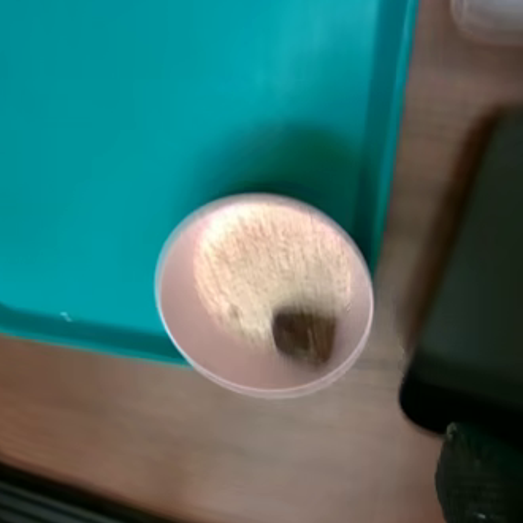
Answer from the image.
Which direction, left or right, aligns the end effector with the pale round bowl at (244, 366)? right
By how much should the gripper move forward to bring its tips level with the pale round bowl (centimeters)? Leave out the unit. 19.3
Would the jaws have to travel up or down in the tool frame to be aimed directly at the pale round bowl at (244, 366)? down
